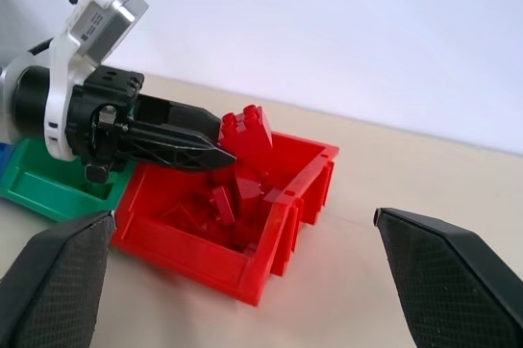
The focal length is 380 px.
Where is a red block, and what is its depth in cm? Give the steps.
Pixel: (246, 138)
Endpoints: (218, 142), (268, 125)
Apparent span = √((268 - 218)² + (142 - 125)²) = 53 px
Actual span ≈ 3.5 cm
Depth = focal length × actual span / apparent span = 380 × 3.5 / 53 = 25.1 cm
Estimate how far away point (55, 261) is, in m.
0.067
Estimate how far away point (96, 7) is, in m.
0.196
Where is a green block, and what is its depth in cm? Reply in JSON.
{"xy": [47, 185], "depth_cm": 30.6}
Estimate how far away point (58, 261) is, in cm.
6.7
